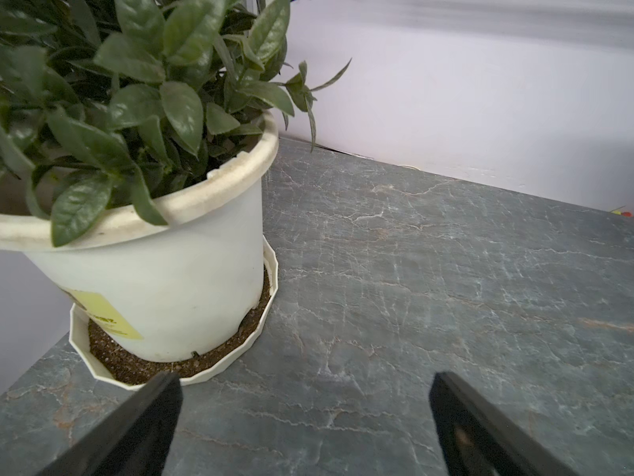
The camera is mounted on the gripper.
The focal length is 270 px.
1. Which one's further back, the spot at (451,441) or the spot at (216,75)?
Options: the spot at (216,75) | the spot at (451,441)
the spot at (216,75)
2. the depth at the spot at (333,352)?
Options: 8 inches | 4 inches
8 inches
3. Tell me how far into the scene the spot at (64,142) sits, measured from the camera.
Options: 30 inches | 15 inches | 3 inches | 7 inches
3 inches
4. which is deeper the spot at (235,294) or the spot at (422,125)
Options: the spot at (422,125) | the spot at (235,294)
the spot at (422,125)
